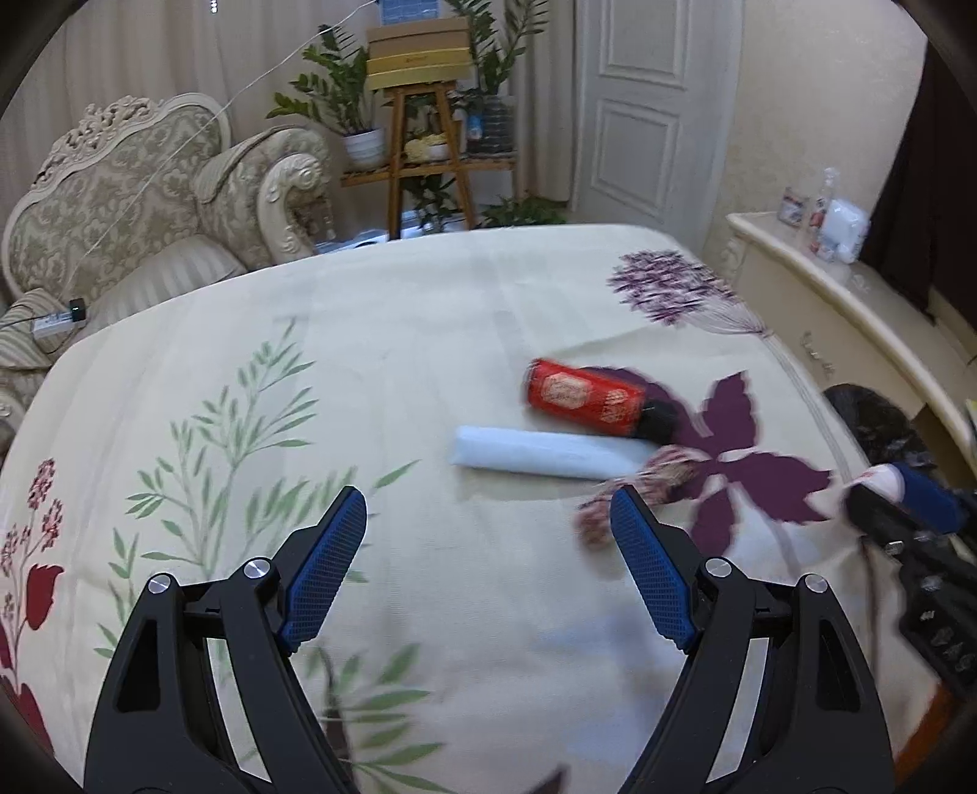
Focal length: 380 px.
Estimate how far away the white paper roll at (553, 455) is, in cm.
15.5
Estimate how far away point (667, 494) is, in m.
0.134
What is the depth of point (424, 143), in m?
0.979
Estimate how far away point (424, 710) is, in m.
0.091
